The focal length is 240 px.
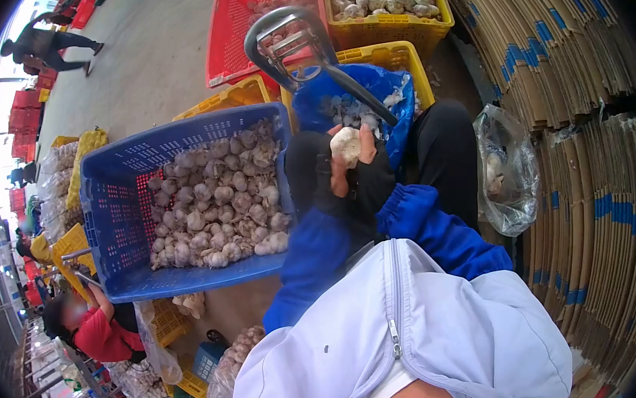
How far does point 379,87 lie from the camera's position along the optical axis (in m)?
0.463

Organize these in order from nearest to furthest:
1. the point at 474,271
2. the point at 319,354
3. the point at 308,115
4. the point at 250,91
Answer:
the point at 319,354, the point at 474,271, the point at 308,115, the point at 250,91

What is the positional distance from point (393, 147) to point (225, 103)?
534 millimetres

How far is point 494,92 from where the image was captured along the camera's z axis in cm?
57.9

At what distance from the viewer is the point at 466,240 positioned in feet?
0.978

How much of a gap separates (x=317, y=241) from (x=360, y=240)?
69 mm

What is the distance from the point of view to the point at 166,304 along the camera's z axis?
1139mm

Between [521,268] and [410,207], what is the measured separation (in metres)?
0.767

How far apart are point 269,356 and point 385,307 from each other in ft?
0.429

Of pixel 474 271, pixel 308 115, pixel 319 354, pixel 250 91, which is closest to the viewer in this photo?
pixel 319 354

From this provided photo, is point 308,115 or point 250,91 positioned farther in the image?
point 250,91

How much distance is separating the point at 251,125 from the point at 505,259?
2.091 feet

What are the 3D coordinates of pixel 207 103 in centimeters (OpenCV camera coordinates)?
(-35.8, -31.5, 66.0)

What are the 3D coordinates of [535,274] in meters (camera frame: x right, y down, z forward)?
(0.736, 0.244, 0.498)

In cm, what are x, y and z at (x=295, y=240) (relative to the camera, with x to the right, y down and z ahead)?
(-3.5, 6.6, 36.5)

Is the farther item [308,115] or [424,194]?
[308,115]

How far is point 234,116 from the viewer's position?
1.734ft

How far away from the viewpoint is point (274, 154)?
593 mm

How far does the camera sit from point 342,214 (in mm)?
352

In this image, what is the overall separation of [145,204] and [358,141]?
75.9cm

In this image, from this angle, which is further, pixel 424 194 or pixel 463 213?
pixel 463 213

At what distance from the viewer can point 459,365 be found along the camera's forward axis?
138mm

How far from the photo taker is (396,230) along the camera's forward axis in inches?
12.29
